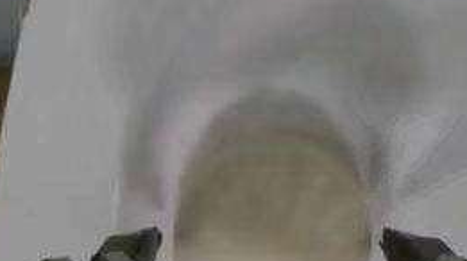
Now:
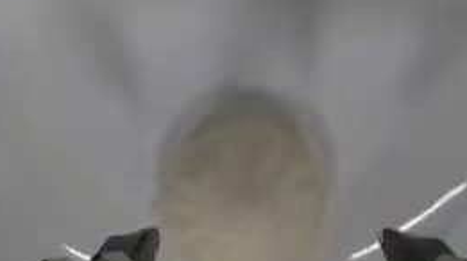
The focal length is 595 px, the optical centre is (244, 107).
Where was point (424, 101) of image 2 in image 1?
out of view
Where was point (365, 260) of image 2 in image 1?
out of view
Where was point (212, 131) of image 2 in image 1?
out of view
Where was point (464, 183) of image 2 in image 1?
out of view
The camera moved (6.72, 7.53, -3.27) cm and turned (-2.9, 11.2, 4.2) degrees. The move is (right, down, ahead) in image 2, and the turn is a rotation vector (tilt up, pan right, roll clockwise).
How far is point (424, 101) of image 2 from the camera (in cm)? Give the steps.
In image 1: out of view, so can't triangulate
Depth by eye ≈ 31.8 cm
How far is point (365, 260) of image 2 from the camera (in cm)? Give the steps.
In image 1: out of view, so can't triangulate
Depth by eye ≈ 31.5 cm
